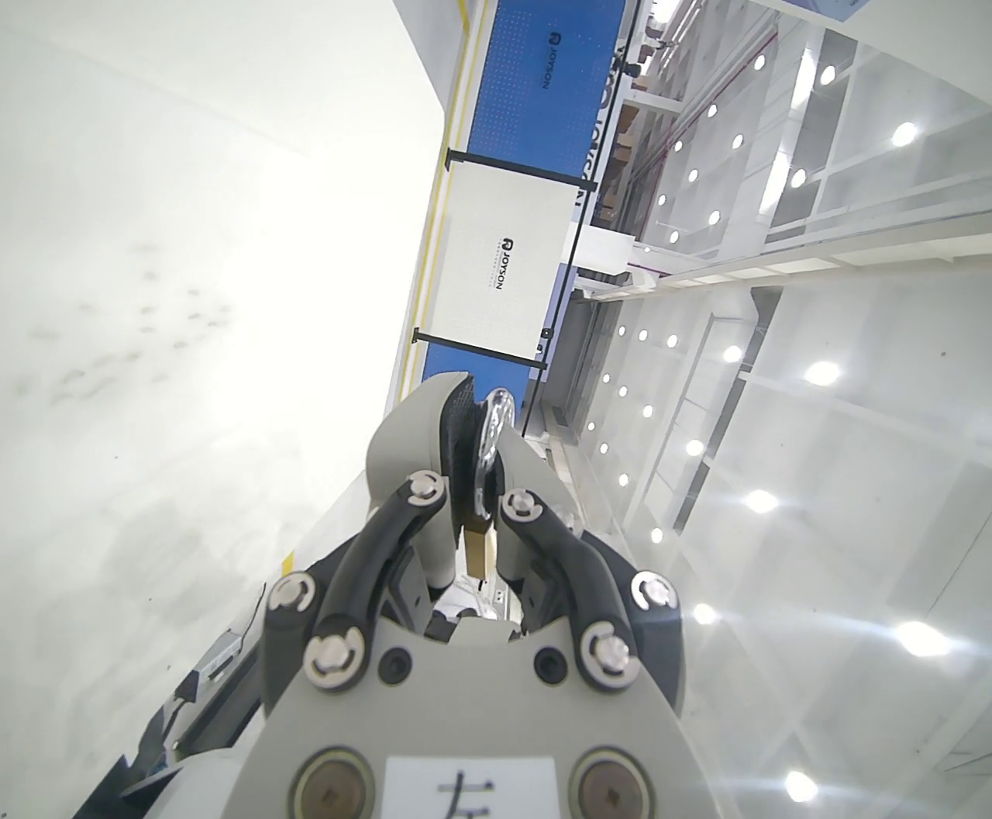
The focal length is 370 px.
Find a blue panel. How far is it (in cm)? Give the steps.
Pixel: (544, 91)
Edge pixels: (485, 62), (605, 91)
Size in pixels = sqrt((605 - 485)**2 + (91 - 62)**2) = 123 px
Physical size ~ 97.2 cm
Distance from the camera = focal length * physical size / size in pixels = 370 * 97.2 / 123 = 292.4 cm
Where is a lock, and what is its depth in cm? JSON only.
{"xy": [495, 440], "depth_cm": 11.3}
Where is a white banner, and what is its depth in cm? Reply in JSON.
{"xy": [499, 278], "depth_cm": 328.3}
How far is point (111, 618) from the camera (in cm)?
20.9
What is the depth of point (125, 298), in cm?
16.7
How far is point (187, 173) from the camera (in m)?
0.178
